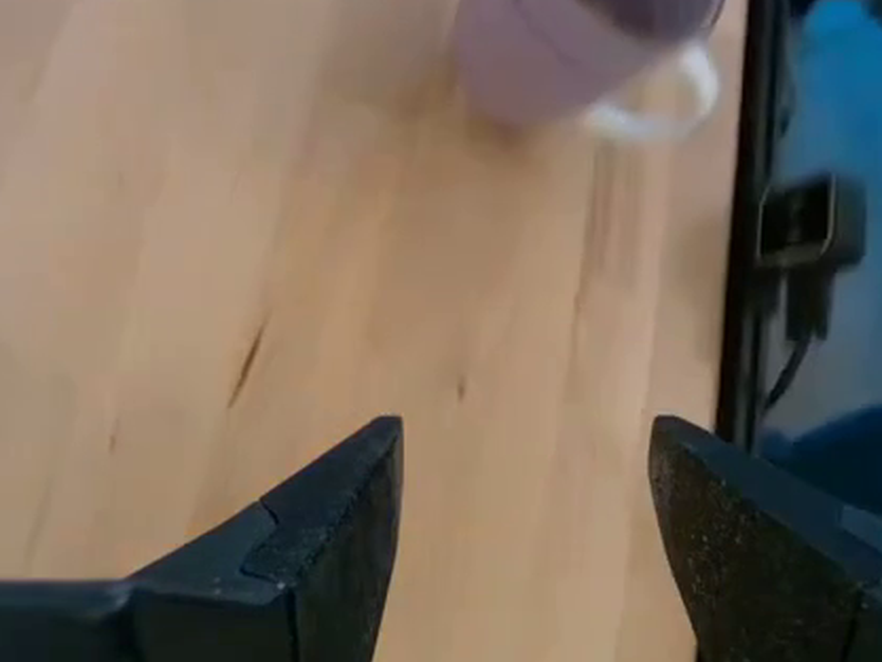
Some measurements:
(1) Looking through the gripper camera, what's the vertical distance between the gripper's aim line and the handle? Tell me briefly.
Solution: 30 millimeters up.
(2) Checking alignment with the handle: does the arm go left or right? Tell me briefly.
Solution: Right.
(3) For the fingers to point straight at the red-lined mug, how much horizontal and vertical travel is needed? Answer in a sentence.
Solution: It needs 31 millimeters to the right and 78 millimeters up.
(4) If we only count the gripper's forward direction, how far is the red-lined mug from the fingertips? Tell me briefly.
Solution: Something like 156 millimeters.
